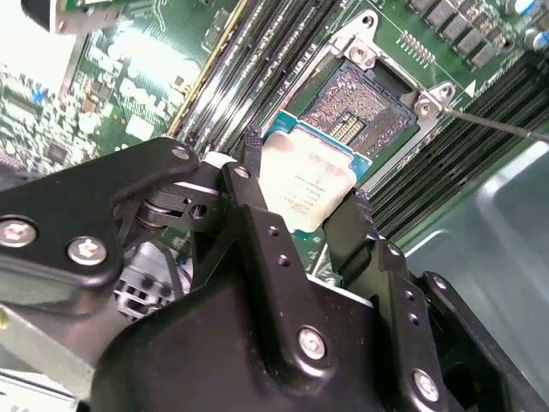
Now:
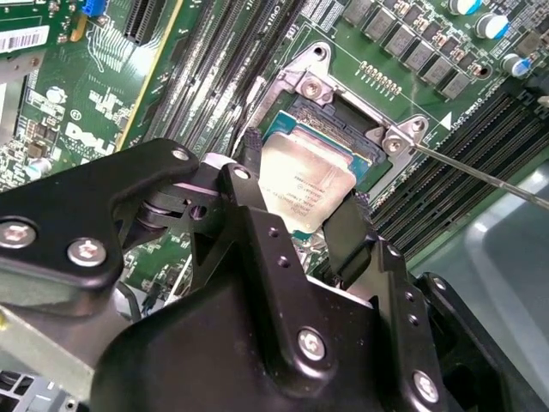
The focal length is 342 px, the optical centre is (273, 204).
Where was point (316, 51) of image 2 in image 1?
[364, 19]
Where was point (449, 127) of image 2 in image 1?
[472, 94]
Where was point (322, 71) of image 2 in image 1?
[368, 38]
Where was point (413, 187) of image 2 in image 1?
[437, 148]
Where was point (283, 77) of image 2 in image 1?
[334, 42]
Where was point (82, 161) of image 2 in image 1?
[132, 118]
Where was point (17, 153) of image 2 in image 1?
[69, 108]
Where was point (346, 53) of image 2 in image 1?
[391, 23]
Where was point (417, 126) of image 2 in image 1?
[445, 92]
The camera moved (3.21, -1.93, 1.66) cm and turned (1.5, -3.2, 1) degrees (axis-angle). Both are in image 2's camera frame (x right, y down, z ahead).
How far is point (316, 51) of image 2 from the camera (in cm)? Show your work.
Same point in image 1: (364, 19)
Lens distortion: small
With the camera's turn undone = (364, 19) rotated by (-1.5, 3.2, -1) degrees = (380, 26)
Disparity in x = 380 - 316 = 64 px
Pixels from centre = 380 - 273 = 107 px
Depth = (focal length * move right - pixels from centre * move ahead) / disparity = (342 * 3.21 - 107 * 1.66) / 64 = (1097.82 - 177.62) / 64 = 920.2 / 64 = 14.4 cm
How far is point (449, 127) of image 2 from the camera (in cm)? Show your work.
Same point in image 1: (472, 94)
Lens distortion: small
With the camera's turn undone = (472, 94) rotated by (-1.5, 3.2, -1) degrees = (495, 96)
Disparity in x = 495 - 449 = 46 px
Pixels from centre = 495 - 273 = 222 px
Depth = (focal length * move right - pixels from centre * move ahead) / disparity = (342 * 3.21 - 222 * 1.66) / 46 = (1097.82 - 368.52) / 46 = 729.3 / 46 = 15.9 cm
